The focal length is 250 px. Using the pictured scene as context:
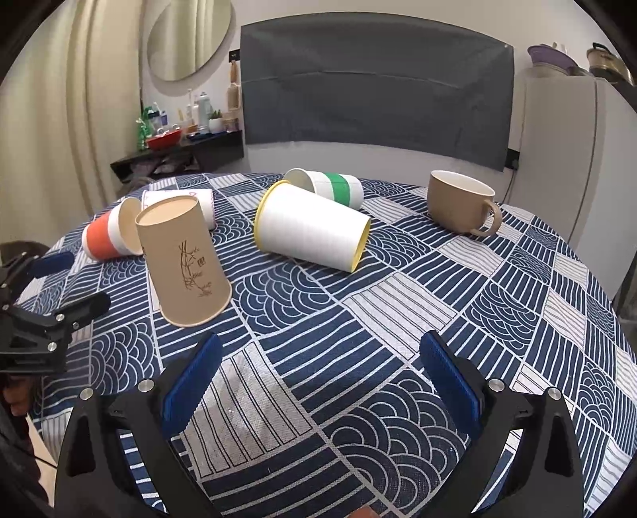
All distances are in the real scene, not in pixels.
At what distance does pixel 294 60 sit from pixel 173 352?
42.80 inches

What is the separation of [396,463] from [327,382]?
0.223 ft

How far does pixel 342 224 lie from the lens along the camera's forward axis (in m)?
0.202

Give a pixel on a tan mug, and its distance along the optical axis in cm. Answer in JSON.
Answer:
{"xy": [462, 203], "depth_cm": 26.7}

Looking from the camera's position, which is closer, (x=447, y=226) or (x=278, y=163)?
(x=447, y=226)

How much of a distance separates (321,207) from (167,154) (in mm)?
1004

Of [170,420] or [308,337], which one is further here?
[308,337]

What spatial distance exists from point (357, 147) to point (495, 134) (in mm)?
613

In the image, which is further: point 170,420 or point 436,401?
point 436,401

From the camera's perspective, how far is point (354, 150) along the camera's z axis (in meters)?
0.925

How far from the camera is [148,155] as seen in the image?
0.826 metres

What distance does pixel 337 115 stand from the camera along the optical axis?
855 mm

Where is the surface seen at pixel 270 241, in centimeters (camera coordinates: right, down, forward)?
(-4.2, -2.2, 22.0)

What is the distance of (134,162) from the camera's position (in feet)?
2.950

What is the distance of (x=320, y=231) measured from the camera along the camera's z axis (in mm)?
204

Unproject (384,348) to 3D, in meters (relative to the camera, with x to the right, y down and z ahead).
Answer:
(0.048, 0.059, 0.163)

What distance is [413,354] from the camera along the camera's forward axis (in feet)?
0.514

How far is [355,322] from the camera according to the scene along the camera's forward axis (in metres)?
0.183
